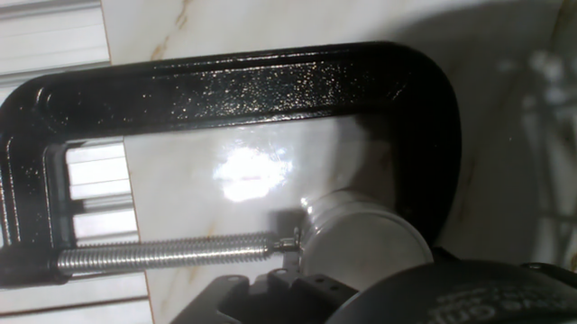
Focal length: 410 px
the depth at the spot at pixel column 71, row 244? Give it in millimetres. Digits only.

274

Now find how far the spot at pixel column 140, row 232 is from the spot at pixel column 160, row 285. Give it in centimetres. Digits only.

3.9

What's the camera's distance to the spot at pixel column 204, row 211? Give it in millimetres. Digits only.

275

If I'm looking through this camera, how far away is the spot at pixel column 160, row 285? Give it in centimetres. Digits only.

27.7

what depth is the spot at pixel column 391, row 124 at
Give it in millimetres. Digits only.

271

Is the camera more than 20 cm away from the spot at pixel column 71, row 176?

yep

